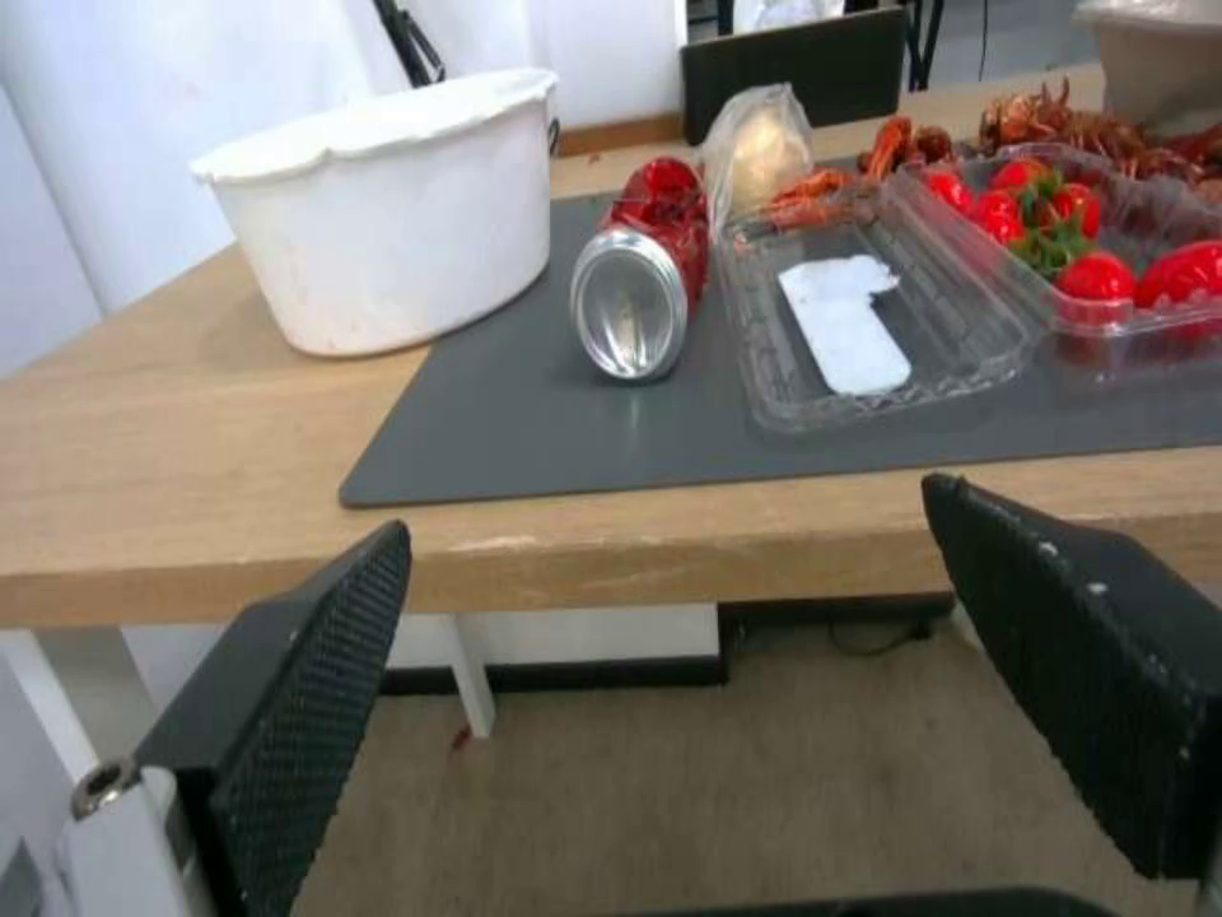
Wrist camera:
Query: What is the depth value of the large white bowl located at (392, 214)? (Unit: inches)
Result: Approximately 13.3 inches.
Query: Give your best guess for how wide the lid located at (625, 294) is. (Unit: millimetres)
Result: 54 millimetres or so.
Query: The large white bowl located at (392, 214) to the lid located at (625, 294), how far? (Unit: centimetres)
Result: About 14.4 centimetres.
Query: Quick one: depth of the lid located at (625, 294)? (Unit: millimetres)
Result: It's 285 millimetres away.
